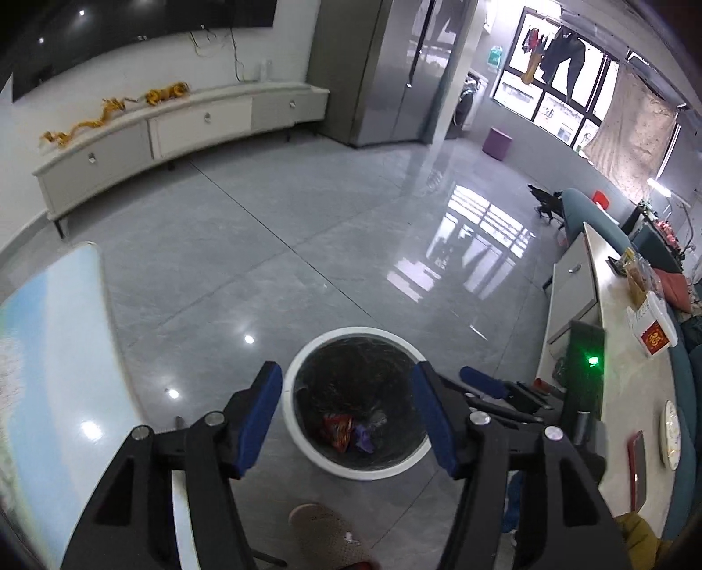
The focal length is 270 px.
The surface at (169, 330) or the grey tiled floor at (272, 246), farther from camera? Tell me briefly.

the grey tiled floor at (272, 246)

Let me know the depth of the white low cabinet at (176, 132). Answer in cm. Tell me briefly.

Maybe 95.5cm.

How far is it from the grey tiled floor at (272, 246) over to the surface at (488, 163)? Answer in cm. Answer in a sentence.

It comes to 257.3cm.

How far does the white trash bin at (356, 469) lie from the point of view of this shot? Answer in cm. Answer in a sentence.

I'd say 30.5cm.

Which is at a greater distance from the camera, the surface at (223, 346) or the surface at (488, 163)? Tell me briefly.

Probably the surface at (488, 163).

